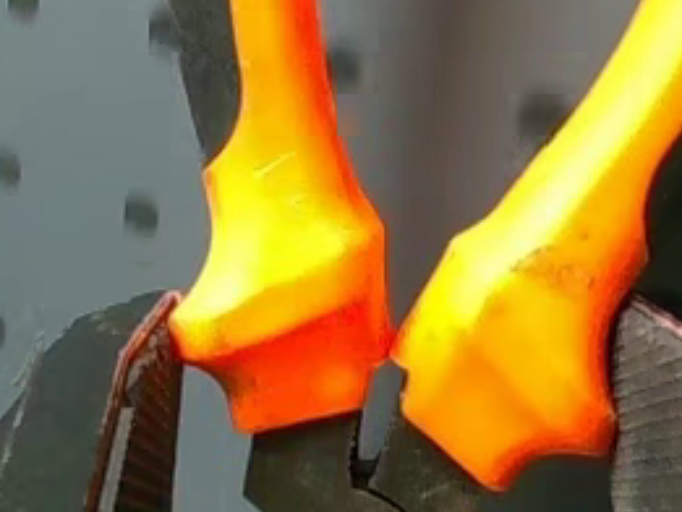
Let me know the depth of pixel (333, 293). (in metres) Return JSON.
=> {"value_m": 0.089}
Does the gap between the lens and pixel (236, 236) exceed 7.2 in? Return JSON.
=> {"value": false}
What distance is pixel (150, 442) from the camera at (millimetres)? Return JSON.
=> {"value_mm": 83}
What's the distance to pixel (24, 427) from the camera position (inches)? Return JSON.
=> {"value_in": 2.9}
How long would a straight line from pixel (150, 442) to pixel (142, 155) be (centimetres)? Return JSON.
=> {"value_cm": 5.4}
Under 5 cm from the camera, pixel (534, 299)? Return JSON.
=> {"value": false}
